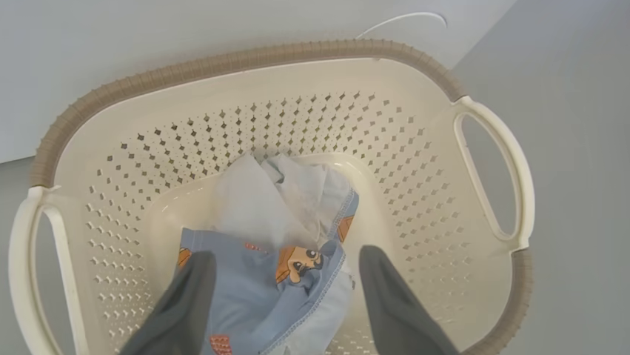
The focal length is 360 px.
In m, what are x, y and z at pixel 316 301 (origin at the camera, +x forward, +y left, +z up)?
(0.233, -0.001, -0.082)

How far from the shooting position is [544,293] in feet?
1.177

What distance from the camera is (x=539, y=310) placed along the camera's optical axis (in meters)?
0.352

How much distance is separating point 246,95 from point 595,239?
392mm

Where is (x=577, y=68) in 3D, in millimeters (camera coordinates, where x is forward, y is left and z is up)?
(467, -332, 138)

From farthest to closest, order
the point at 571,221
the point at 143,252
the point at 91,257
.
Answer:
the point at 571,221 > the point at 143,252 > the point at 91,257

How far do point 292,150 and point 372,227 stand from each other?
0.110 m

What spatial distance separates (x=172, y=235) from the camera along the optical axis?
326 mm

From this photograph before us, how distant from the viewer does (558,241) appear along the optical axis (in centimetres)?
38.0

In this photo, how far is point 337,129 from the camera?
34.0 cm

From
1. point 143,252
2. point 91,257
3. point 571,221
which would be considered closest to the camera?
point 91,257

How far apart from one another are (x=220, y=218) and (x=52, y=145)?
5.57 inches

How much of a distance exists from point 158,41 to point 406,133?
0.649ft

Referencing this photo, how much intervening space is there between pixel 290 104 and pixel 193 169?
10.9cm

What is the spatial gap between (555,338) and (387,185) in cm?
21.9

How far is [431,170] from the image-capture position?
29.6cm

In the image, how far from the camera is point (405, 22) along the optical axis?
29.3 centimetres

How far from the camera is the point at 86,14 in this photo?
0.185 meters

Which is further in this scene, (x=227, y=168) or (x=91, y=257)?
(x=227, y=168)

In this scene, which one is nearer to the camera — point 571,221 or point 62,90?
point 62,90

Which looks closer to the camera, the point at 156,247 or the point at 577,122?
the point at 156,247

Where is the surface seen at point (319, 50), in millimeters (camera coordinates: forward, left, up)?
(258, -3, 90)

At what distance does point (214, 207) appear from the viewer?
0.327 m
